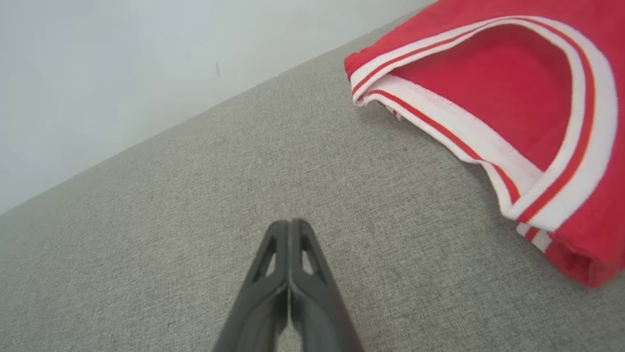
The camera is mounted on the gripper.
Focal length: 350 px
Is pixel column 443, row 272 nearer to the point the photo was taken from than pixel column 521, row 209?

no

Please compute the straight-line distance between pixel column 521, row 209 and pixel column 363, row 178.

roughly 0.094 m

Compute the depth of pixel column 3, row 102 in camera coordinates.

roughly 0.548 m

